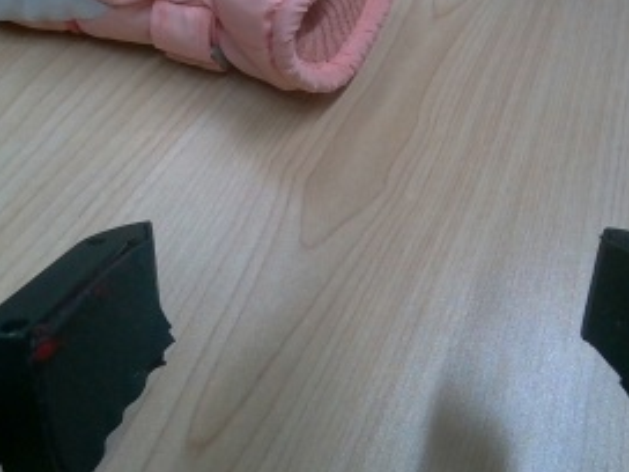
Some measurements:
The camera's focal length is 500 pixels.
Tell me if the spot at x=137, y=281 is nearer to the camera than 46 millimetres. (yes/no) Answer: No
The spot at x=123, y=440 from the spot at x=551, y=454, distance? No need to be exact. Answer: About 96 millimetres
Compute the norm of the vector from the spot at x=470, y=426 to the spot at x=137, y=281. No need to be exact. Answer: About 81 millimetres
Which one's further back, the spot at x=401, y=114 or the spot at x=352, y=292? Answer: The spot at x=401, y=114
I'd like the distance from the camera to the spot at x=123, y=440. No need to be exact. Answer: About 112 millimetres
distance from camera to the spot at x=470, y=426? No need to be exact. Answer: About 116 millimetres
